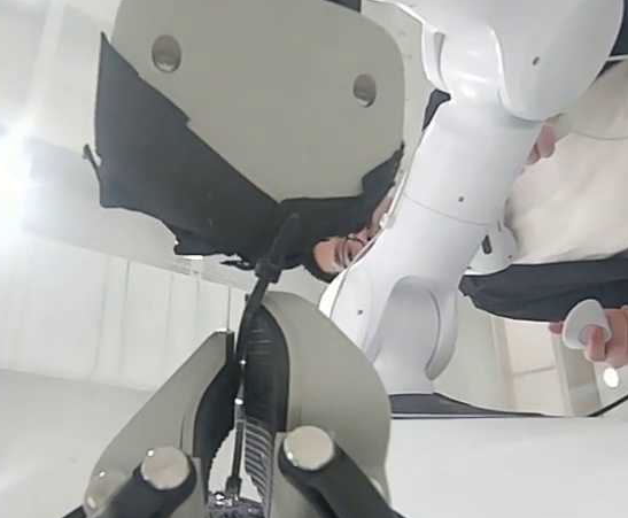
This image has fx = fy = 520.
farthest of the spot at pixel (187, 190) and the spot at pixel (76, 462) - The spot at pixel (76, 462)
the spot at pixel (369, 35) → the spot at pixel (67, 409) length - 542.5 cm
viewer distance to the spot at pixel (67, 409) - 467.1 cm
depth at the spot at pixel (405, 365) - 52.7 cm
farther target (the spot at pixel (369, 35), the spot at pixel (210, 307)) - The spot at pixel (210, 307)
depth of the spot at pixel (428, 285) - 52.8 cm
